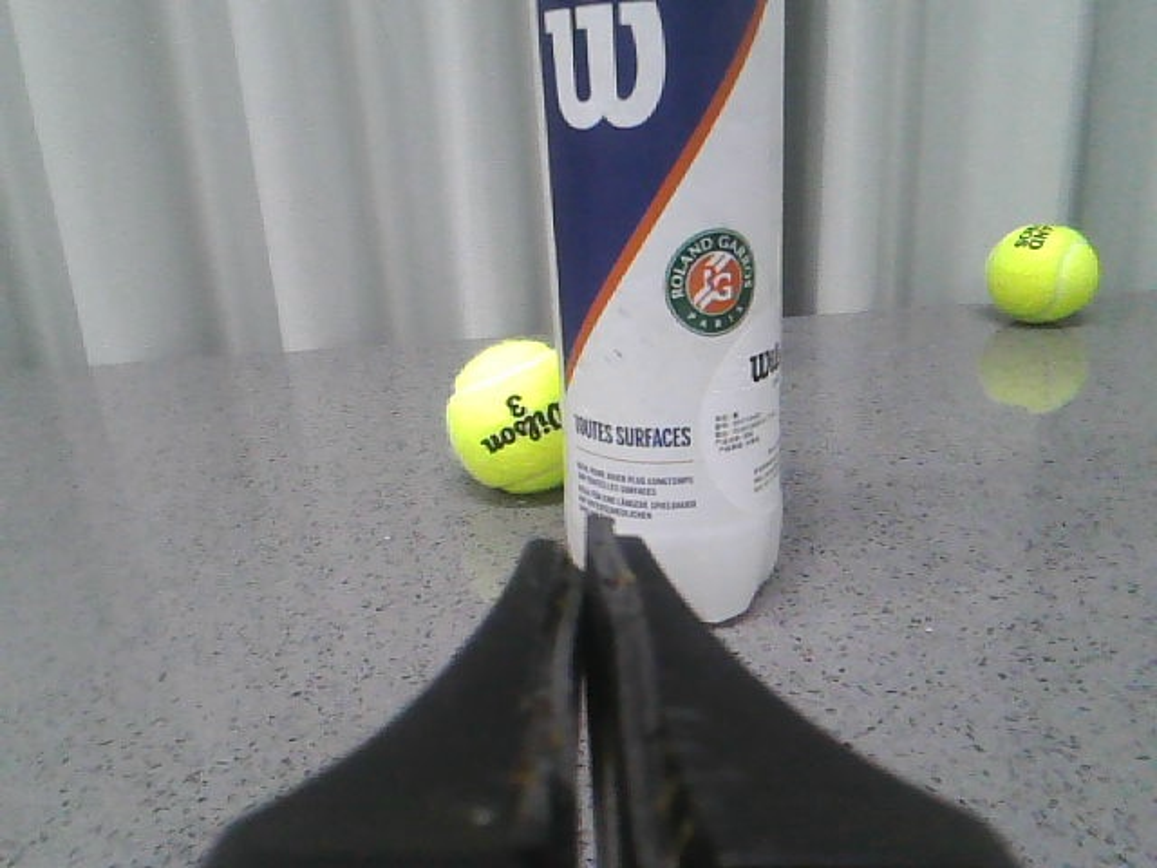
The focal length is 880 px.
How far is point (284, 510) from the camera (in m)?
0.402
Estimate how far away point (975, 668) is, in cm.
26.3
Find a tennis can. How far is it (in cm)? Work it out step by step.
Location: (666, 290)
Endpoints: (555, 312), (781, 312)
Size in pixels = 781 - 555 = 226 px
True size: about 6.8 cm
Distance from the camera = focal length * true size / size in pixels = 880 * 6.8 / 226 = 26.5 cm
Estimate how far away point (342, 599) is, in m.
0.325
